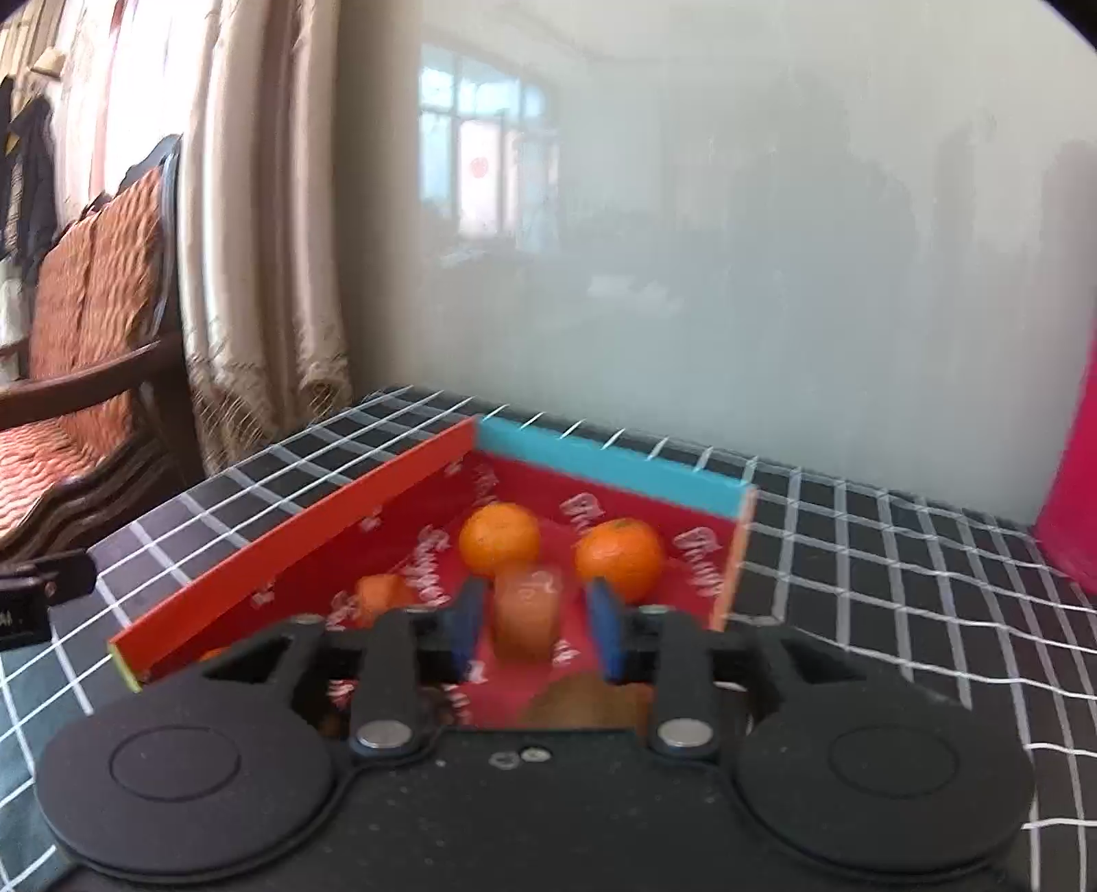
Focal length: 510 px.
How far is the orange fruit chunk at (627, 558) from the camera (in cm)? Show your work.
Physical span ≈ 4.1 cm
Opposite edges: (583, 538), (660, 574)
Span in pixels = sqrt((660 - 583)^2 + (574 - 538)^2) = 85 px
Depth = focal length * physical span / span in pixels = 510 * 4.1 / 85 = 24.6 cm
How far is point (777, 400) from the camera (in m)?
0.41
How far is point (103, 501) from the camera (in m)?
0.52
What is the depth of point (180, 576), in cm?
24.2
